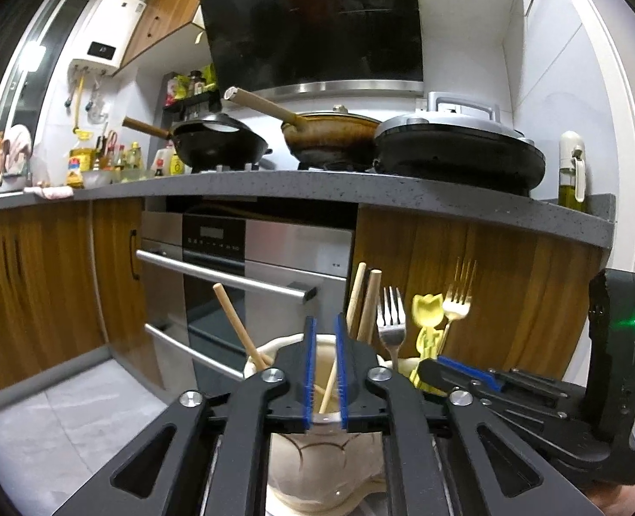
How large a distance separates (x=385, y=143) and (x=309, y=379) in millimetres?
358

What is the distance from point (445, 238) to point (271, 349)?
296 mm

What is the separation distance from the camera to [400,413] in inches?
2.36

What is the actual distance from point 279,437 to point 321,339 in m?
0.079

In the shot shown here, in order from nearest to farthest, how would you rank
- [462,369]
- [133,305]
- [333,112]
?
1. [462,369]
2. [333,112]
3. [133,305]

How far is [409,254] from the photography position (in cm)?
37.3

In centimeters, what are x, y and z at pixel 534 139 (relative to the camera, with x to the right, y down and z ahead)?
(62.1, -34.6, 50.8)

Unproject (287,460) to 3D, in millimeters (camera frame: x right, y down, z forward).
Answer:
(-17, 108, 110)

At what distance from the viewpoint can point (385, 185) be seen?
0.343 m

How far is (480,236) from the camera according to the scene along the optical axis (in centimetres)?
32.7

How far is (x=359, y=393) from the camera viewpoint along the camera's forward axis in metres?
0.074

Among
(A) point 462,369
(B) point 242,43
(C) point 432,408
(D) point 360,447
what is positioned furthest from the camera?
(B) point 242,43

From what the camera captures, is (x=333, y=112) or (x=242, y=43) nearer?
(x=333, y=112)

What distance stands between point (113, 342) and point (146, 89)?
1370 millimetres

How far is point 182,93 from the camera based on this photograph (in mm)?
1029

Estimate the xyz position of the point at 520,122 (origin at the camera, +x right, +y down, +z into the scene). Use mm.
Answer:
(669, -456, 595)

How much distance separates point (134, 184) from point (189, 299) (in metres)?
0.347

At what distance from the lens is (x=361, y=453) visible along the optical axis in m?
0.117

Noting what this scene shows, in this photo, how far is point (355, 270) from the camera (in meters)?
0.408

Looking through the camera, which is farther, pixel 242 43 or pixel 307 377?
pixel 242 43

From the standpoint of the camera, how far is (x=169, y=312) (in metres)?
0.613

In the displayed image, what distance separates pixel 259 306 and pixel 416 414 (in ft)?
1.490
